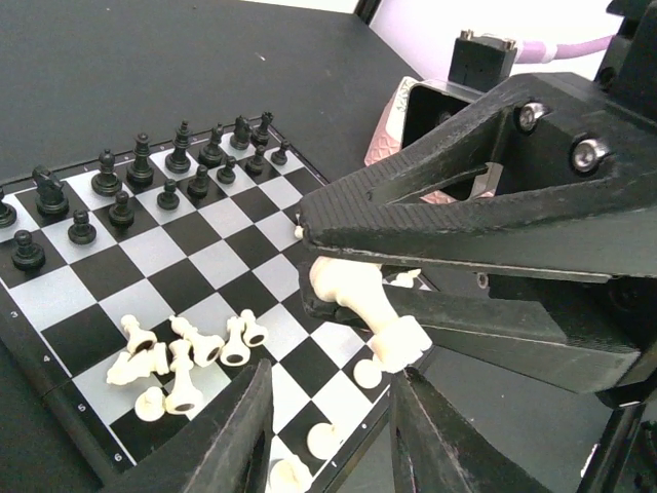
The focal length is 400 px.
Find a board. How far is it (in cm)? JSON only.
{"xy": [220, 256], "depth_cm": 29.0}
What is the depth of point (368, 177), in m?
0.096
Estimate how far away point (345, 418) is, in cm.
25.6
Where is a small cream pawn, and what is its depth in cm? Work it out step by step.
Location: (257, 334)
Opposite edges: (252, 310), (256, 345)
Apparent span = √((256 − 252)² + (345 − 310)²) = 35 px
Real span ≈ 2.3 cm
Depth = focal length × real span / apparent span = 400 × 2.3 / 35 = 26.3 cm
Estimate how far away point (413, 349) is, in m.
0.083
